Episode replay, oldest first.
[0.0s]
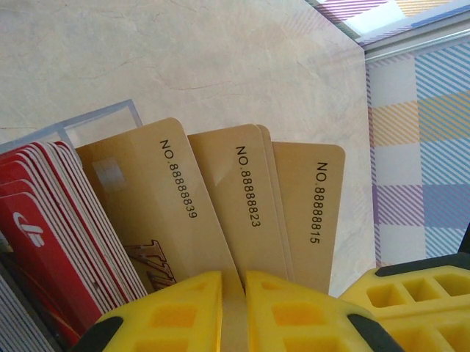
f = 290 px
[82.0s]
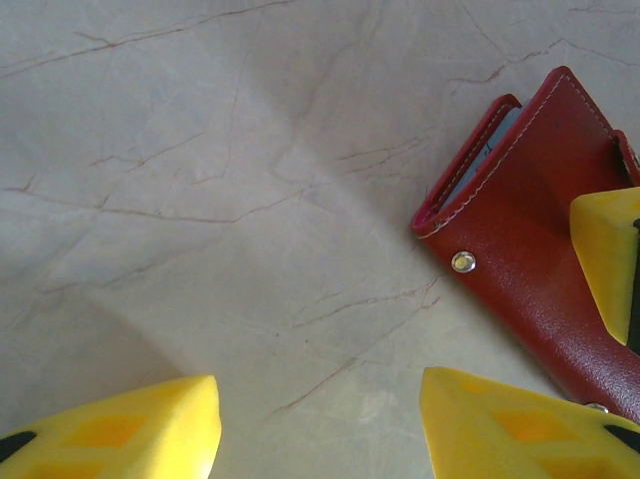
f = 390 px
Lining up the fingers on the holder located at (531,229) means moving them 7 cm to the right and 2 cm up.
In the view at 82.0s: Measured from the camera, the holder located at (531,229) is 12 cm away.
